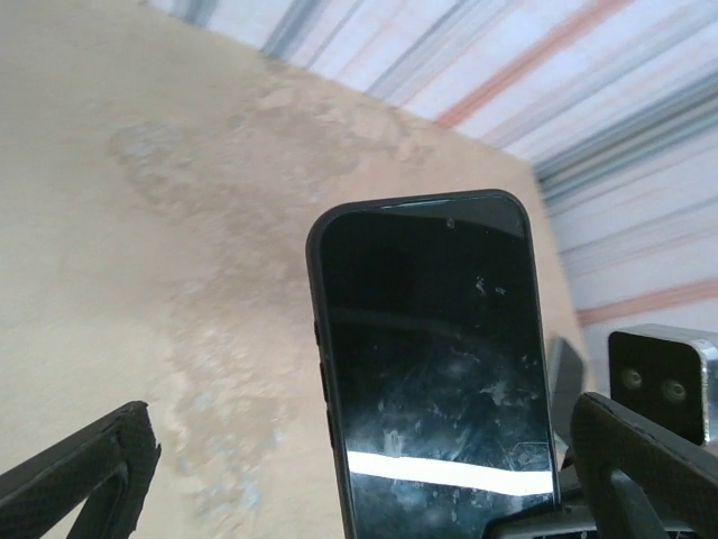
Of the surface at <362, 467> and the surface at <515, 174>, the one farther from the camera is the surface at <515, 174>.
Measured in 3D, the distance from the surface at <211, 146> to the surface at <321, 19> is 16.9 cm.
Comparing the surface at <122, 64> and the surface at <321, 19>, the more distant object is the surface at <321, 19>.
The surface at <211, 146> sits 36.8 cm from the camera.
The offset in depth of the surface at <176, 76> relative to the surface at <519, 515> is 22.6 cm.
distance from the surface at <519, 515> to the surface at <362, 467> is roughly 5.9 cm
